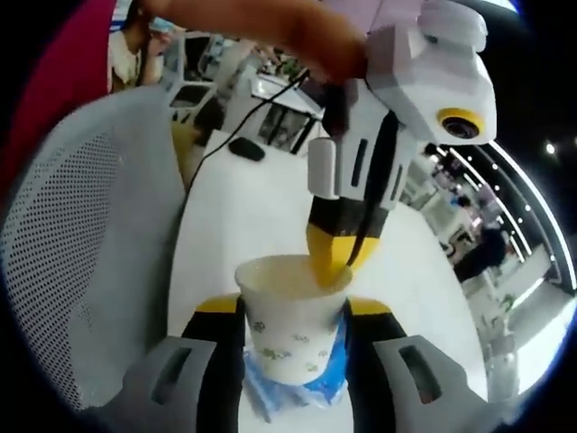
**Question:** What's the distance from my viewpoint to the spot at 350,264?
[A] 59 mm [B] 122 mm
**Answer:** [B]

**Question:** The spot at 251,351 — depth?
[A] 173 mm [B] 123 mm
**Answer:** [A]

**Question:** How far does the camera sit from the spot at 396,104?
[A] 78 mm [B] 113 mm
**Answer:** [A]

**Question:** How far into the scene is the spot at 224,121, counting from the camera?
[A] 6956 mm [B] 3270 mm [C] 1538 mm
**Answer:** [C]

**Question:** Is the spot at 308,307 or the spot at 215,187 the nearer one?
[A] the spot at 215,187 [B] the spot at 308,307
**Answer:** [B]

